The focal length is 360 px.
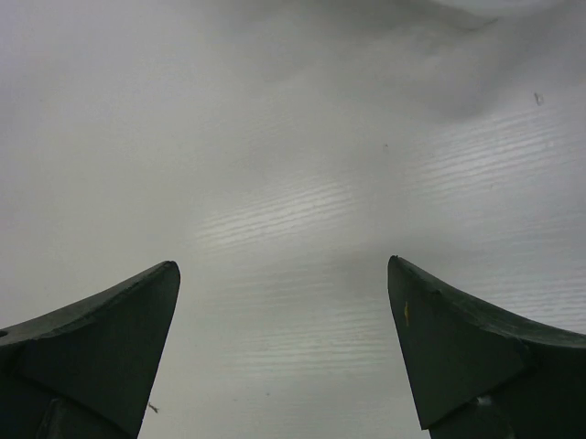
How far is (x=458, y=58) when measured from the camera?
22.4 cm

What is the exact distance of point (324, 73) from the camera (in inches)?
9.98

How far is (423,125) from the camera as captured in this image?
0.232 meters

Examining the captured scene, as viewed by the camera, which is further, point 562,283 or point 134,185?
point 134,185

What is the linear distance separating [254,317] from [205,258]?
0.200ft

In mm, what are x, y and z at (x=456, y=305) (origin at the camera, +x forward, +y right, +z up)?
(94, 42, -22)

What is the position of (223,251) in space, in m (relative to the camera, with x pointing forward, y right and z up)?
(0.283, -0.055, -0.023)

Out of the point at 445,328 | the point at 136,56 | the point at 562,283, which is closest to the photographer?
the point at 445,328

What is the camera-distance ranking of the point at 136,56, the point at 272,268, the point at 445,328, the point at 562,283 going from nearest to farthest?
the point at 445,328 < the point at 562,283 < the point at 272,268 < the point at 136,56

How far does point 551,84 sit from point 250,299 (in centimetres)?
24.0

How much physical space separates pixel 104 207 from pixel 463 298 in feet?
1.035

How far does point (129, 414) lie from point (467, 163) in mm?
217

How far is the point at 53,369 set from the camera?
7.3 cm

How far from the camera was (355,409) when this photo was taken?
0.250 m

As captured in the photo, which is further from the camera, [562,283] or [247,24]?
[247,24]

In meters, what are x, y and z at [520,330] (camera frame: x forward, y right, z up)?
(0.076, 0.048, -0.023)

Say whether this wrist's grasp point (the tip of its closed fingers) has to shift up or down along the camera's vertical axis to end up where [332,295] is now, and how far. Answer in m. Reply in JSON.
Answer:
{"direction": "down", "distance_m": 0.033}

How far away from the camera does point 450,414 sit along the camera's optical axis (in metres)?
0.091

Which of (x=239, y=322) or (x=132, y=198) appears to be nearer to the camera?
(x=239, y=322)

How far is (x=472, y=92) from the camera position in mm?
222

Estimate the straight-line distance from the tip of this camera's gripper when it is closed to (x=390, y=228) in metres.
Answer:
0.115

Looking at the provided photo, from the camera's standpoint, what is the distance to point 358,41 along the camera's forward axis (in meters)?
0.245

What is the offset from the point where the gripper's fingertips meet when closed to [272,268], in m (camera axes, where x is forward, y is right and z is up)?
(0.120, -0.011, -0.015)

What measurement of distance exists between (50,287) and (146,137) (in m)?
0.182

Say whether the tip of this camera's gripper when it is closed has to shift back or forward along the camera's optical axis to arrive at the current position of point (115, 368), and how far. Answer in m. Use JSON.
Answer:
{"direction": "back", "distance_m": 0.052}

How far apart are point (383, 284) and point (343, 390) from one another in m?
0.081

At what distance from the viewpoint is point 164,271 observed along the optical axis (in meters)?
0.133
